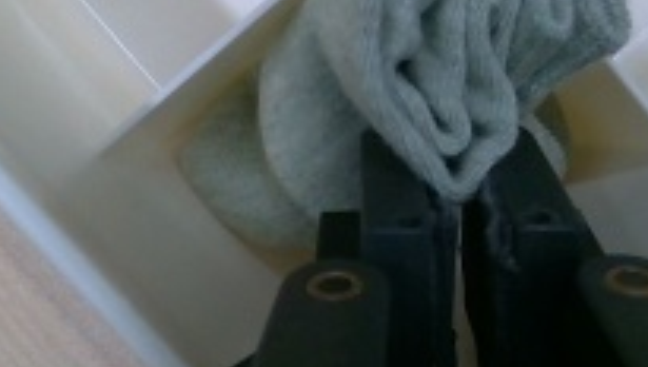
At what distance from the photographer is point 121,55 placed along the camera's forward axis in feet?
0.465

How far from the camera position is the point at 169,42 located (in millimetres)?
142

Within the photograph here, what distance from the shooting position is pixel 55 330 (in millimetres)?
149

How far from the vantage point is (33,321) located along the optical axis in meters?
0.149

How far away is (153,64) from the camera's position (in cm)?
14.2

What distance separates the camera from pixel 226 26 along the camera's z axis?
0.142m
